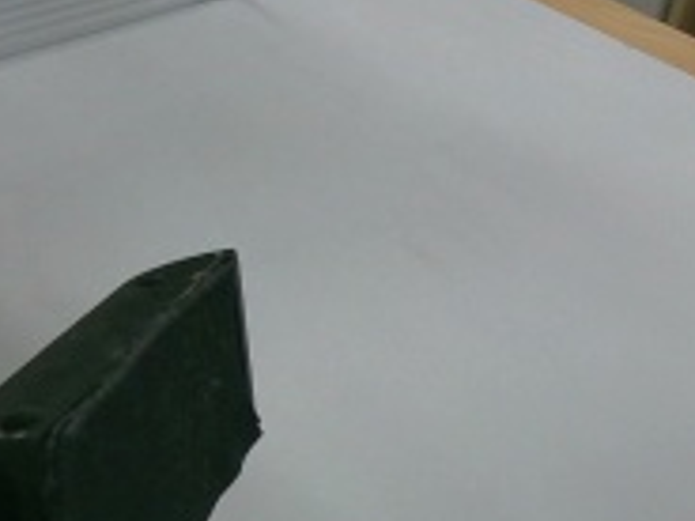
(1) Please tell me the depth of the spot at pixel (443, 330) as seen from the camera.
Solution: ~26.3 cm
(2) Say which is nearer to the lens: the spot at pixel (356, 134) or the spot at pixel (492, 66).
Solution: the spot at pixel (356, 134)
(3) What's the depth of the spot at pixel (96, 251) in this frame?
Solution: ~28.4 cm
